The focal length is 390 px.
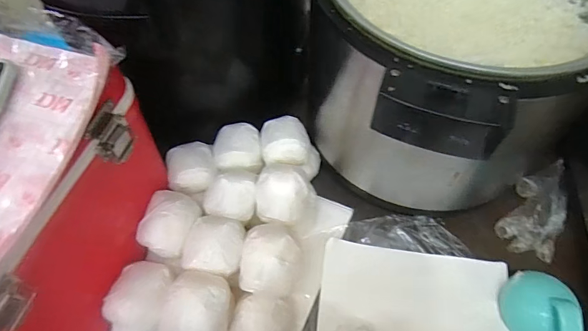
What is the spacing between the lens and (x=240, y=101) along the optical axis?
2.088 ft

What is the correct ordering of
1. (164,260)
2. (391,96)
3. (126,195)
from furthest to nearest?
(164,260) → (126,195) → (391,96)

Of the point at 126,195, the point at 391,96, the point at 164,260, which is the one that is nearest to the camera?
the point at 391,96

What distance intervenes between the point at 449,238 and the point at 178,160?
0.42 meters

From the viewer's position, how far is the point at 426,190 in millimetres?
574

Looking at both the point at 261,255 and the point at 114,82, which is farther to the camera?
the point at 261,255

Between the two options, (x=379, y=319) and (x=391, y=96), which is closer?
(x=391, y=96)

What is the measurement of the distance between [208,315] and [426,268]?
0.31 m

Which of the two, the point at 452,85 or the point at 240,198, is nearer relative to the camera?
the point at 452,85

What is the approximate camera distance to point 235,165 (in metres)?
0.57

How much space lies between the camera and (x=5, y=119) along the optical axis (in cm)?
34.2

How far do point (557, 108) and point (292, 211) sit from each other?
0.40 meters

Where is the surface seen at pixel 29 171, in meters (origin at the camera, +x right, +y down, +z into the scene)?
(-0.215, 0.005, 0.315)

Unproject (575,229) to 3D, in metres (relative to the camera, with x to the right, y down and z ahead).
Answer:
(0.406, 0.092, 0.558)

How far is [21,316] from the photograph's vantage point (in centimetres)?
32.3

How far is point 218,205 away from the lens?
52.7cm

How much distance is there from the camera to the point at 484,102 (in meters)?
0.35

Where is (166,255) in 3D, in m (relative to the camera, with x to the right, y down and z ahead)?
(-0.163, 0.114, 0.494)

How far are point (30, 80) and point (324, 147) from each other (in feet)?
1.28

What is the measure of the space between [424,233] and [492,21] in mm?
316

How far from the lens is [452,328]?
51.8 centimetres

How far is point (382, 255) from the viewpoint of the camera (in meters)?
0.57

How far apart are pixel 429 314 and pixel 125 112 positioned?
0.46 m
